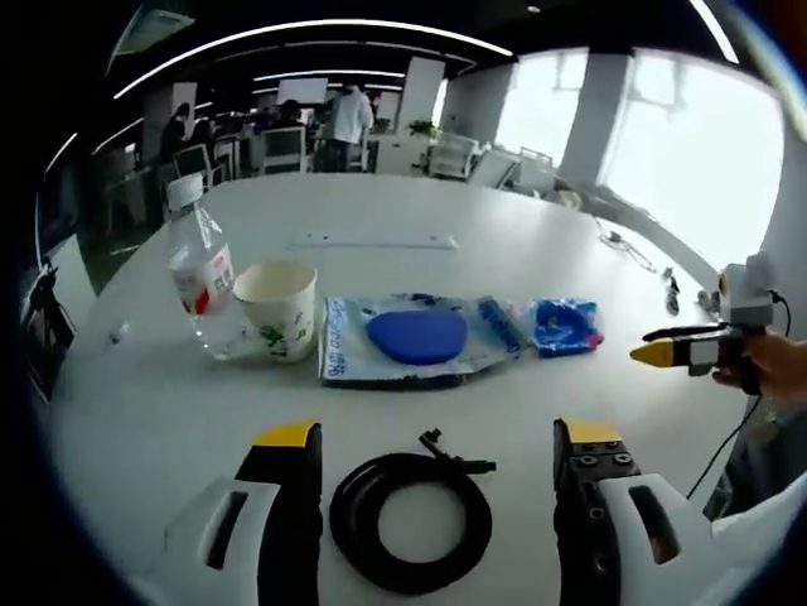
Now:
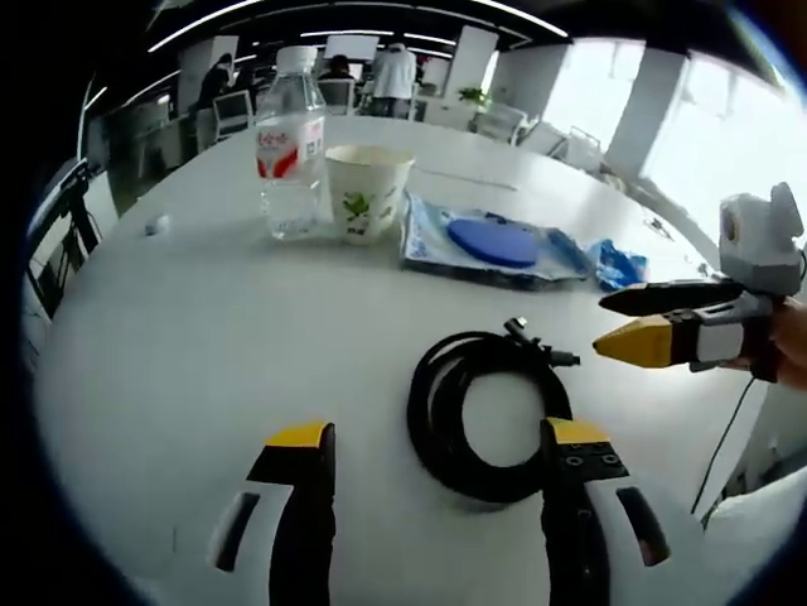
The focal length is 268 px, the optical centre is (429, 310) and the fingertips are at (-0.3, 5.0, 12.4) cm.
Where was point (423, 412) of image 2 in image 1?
[346, 528]
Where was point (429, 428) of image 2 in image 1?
[353, 538]
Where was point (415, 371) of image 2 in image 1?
[333, 498]
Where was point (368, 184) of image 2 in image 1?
[277, 314]
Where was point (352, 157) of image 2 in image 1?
[254, 292]
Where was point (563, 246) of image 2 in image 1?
[494, 320]
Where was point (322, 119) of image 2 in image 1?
[221, 250]
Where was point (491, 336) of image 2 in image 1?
[405, 455]
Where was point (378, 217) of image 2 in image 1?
[294, 341]
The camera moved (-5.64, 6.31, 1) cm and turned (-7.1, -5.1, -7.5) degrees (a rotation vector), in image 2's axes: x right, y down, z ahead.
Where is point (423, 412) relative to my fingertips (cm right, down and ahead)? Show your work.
Same point in image 1: (346, 528)
Lens distortion: too large to triangulate
Depth ~ 13.8 cm
Right of the camera ~ -0.3 cm
Down from the camera ~ 5.5 cm
Offset = (right, down, depth) - fingertips = (-0.3, 5.5, 13.8) - (-0.3, 5.0, 12.4) = (0.0, 0.5, 1.4) cm
Would the fingertips close on that exact spot? maybe
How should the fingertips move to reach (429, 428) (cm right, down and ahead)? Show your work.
Same point in image 1: (353, 538)
Lens distortion: too large to triangulate
Depth ~ 13.2 cm
Right of the camera ~ 0.0 cm
Down from the camera ~ 6.2 cm
Offset = (right, down, depth) - fingertips = (0.0, 6.2, 13.2) - (-0.3, 5.0, 12.4) = (0.3, 1.2, 0.8) cm
Would the fingertips close on that exact spot? maybe
